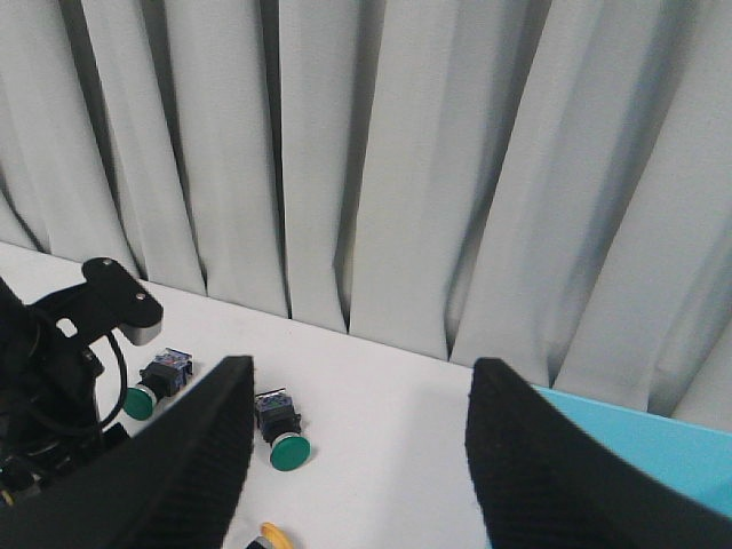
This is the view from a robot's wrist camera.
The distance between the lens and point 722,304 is 20.9 in.
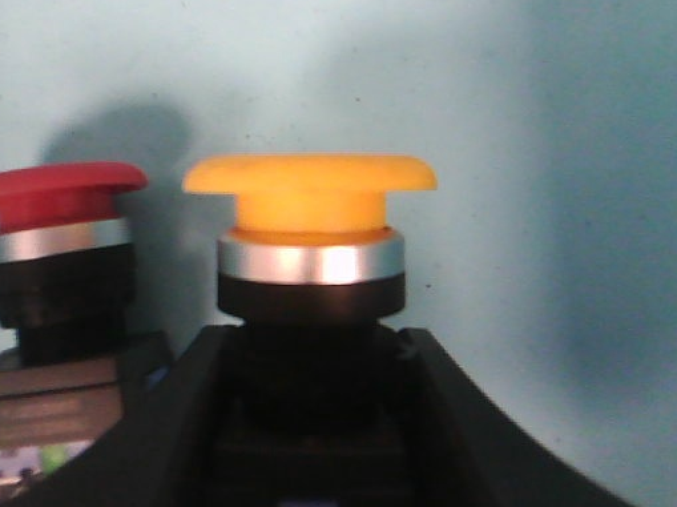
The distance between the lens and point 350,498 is 3.5 in.
